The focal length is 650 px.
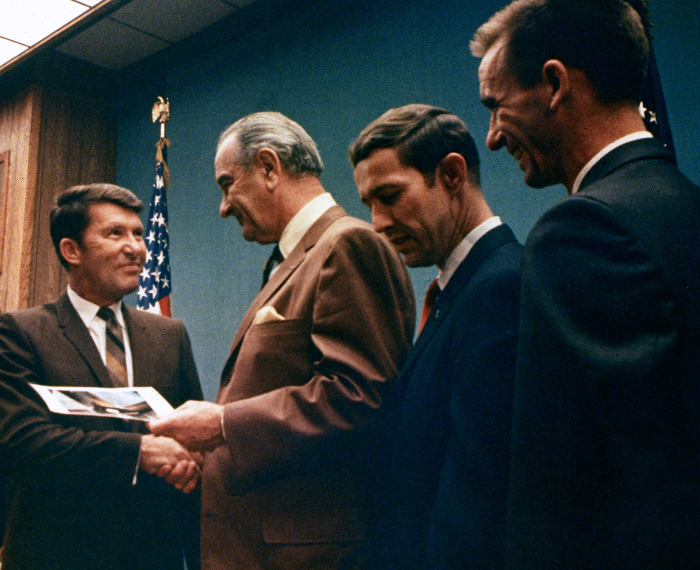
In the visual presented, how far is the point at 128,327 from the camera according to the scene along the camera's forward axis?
82.3 inches

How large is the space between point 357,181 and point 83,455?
1.00 m

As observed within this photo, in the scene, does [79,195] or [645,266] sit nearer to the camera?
[645,266]

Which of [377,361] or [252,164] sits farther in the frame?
[252,164]

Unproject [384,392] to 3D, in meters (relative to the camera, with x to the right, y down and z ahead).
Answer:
(0.07, 0.21, 1.27)

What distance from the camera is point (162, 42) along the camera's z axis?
4440 millimetres

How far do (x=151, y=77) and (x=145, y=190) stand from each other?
0.82 m

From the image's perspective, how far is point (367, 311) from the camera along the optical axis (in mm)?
1277

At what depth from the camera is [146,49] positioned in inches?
179

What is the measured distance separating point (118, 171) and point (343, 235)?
3993mm

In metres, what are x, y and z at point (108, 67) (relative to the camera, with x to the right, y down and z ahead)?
(-1.79, -1.61, 4.84)

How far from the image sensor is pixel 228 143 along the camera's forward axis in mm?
1668

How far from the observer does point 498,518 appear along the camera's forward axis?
963 mm

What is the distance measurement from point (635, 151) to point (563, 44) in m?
0.20

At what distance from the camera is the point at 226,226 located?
13.1 ft

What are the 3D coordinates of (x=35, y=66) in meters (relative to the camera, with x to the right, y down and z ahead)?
(-2.24, -1.56, 4.65)

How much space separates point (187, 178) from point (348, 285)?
128 inches

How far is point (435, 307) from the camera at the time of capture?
1236 millimetres

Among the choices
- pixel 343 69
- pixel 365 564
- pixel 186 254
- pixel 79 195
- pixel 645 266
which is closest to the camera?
pixel 645 266

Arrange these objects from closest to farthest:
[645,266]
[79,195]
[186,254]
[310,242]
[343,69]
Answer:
[645,266], [310,242], [79,195], [343,69], [186,254]

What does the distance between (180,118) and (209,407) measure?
3.45 m

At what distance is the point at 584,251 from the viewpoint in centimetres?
74

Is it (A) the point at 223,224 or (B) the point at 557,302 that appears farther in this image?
(A) the point at 223,224
